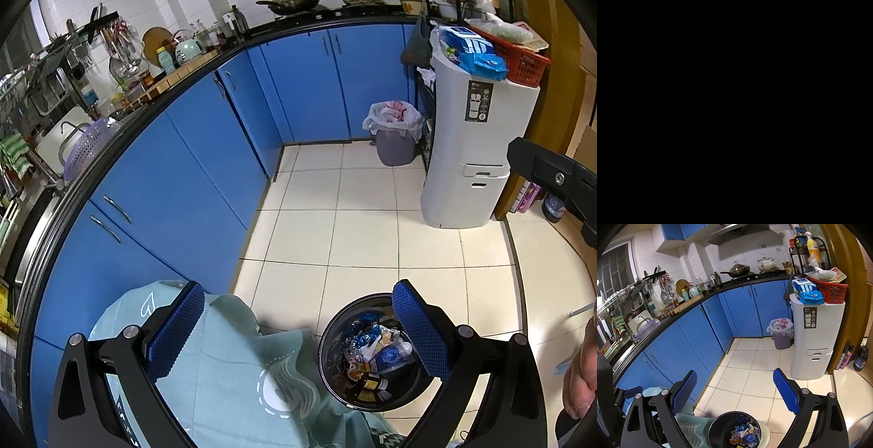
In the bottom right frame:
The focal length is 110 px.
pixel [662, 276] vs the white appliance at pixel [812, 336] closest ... the white appliance at pixel [812, 336]
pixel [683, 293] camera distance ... 128.1 centimeters
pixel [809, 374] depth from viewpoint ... 69.1 centimeters
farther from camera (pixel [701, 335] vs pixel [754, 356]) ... pixel [754, 356]
